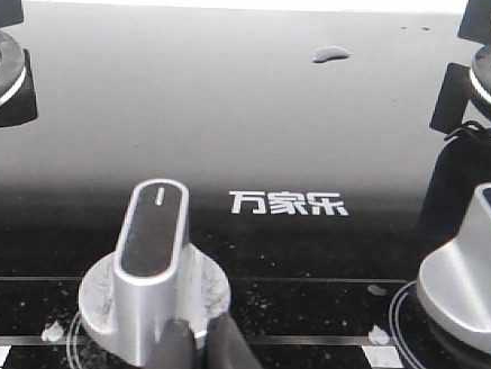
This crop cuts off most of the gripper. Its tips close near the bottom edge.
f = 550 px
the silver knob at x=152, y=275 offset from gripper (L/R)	Left 1.1 centimeters
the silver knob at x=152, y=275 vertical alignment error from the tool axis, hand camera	Up 1.0 centimeters
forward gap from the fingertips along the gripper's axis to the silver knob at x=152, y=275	1.8 centimeters
